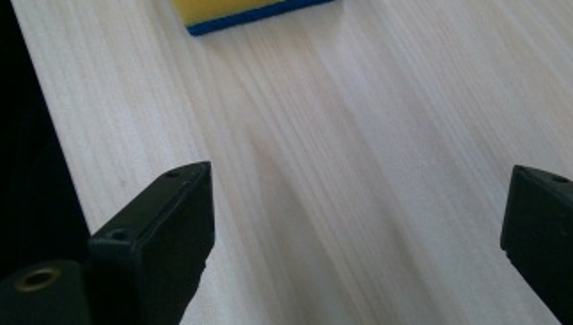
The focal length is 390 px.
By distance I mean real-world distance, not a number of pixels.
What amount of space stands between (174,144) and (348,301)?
8.7cm

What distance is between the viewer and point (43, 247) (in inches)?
9.59

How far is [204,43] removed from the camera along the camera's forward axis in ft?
0.535

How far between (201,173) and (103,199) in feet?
0.259

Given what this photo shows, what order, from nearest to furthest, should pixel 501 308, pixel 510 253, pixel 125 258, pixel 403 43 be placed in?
pixel 125 258 < pixel 510 253 < pixel 501 308 < pixel 403 43

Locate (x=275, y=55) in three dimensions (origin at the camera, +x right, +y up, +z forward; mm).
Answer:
(-4, 44, 159)

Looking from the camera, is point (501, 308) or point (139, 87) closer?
point (501, 308)

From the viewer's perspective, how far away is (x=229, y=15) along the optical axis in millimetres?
153

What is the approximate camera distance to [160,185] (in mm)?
82

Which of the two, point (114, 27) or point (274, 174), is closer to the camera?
point (274, 174)

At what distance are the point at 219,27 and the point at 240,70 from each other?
20 millimetres

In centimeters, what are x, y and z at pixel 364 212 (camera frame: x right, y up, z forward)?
(2.9, -1.8, 14.1)

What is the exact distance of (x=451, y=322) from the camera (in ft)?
0.426

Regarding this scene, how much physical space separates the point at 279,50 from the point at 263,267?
0.086m

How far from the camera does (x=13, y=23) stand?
30.0cm

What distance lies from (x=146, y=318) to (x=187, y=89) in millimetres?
109

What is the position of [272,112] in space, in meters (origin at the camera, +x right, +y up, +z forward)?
(-0.005, 0.020, 0.153)

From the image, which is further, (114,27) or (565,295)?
(114,27)

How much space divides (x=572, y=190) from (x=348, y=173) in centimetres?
8.0

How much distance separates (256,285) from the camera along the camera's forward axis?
13.8 cm

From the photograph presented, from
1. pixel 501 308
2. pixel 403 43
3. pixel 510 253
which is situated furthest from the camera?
pixel 403 43

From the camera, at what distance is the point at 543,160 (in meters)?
0.140

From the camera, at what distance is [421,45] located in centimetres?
15.6
